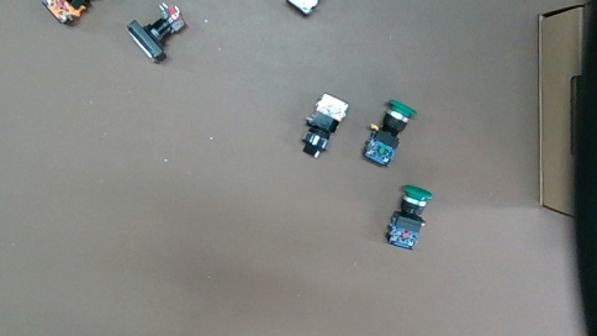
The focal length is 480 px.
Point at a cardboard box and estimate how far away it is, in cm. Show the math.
Pixel: (560, 45)
Edges: (550, 208), (563, 9)
Apparent span = √((563 - 550)² + (208 - 9)²) = 199 px
Real span ≈ 23.7 cm
Depth = focal length × real span / apparent span = 480 × 23.7 / 199 = 57.2 cm
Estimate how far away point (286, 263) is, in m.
0.658
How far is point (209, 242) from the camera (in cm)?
65.5
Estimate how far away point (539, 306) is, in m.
0.657
